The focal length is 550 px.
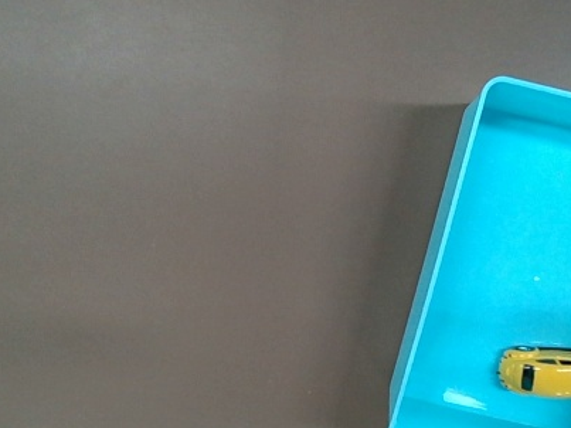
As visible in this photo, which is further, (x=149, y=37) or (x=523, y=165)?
(x=149, y=37)

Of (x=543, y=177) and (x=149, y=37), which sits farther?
(x=149, y=37)

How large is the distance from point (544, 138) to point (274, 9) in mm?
276

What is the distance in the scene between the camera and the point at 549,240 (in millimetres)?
507

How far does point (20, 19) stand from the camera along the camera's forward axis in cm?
54.8

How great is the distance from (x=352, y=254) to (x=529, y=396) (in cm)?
23.2

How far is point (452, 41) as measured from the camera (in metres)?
0.503

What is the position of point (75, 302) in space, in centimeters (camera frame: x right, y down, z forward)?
(-21.4, 9.2, 57.3)

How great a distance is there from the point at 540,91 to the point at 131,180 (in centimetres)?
37.5

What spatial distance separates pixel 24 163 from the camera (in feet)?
1.847

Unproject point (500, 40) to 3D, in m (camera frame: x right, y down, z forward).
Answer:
(0.196, -0.157, 0.497)

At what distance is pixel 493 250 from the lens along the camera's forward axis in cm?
51.5

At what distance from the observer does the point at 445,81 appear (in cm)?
50.7

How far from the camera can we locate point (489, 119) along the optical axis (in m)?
0.501

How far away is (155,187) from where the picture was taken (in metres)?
0.550

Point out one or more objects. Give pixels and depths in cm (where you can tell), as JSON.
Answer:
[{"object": "car", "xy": [553, 372], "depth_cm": 48.4}, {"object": "bin", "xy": [428, 319]}]

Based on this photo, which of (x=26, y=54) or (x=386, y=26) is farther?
(x=26, y=54)

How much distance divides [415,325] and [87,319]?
1.111 ft
